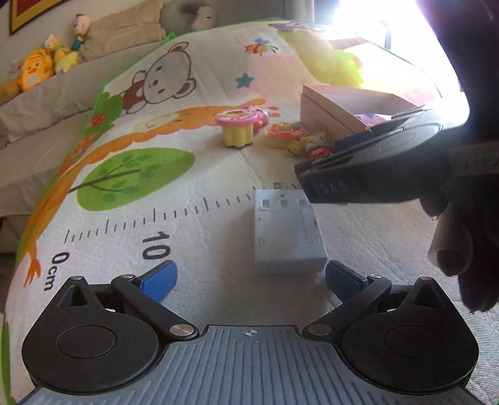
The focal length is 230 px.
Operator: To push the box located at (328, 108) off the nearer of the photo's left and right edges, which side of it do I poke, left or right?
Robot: left
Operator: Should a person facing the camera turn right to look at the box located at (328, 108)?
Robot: no
